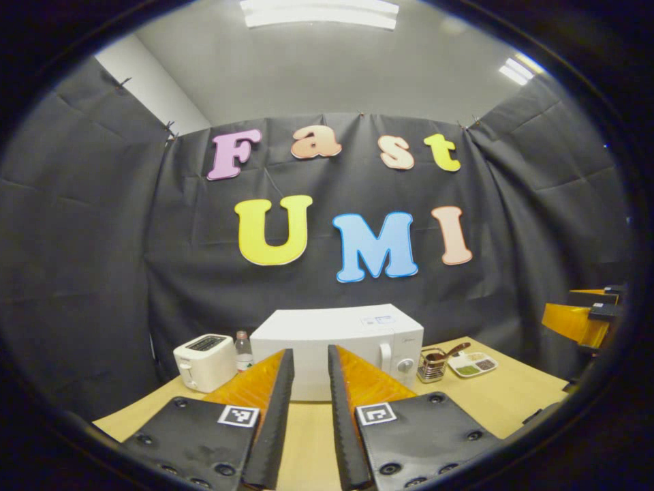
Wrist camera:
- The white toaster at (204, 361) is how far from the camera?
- 481 mm
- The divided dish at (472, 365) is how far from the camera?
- 521 mm
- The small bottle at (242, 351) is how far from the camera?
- 572 mm
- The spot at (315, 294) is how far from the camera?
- 870 mm
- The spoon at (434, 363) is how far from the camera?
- 507 mm
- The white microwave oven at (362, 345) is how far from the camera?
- 464 mm
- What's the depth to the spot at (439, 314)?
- 849 mm
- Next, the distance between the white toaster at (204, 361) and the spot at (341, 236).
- 744 mm
